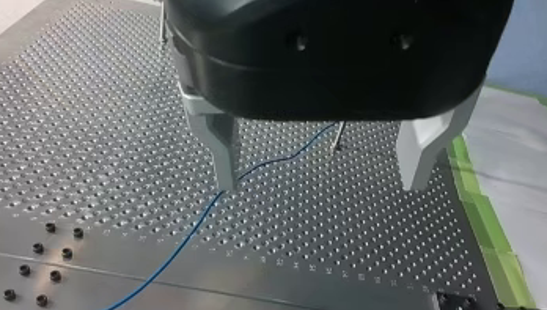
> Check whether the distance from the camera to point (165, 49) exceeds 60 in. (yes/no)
No
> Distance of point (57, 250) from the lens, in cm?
51.0
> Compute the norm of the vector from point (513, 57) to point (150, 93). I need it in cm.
95.8
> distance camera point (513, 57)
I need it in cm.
124.4
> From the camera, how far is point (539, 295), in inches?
23.7
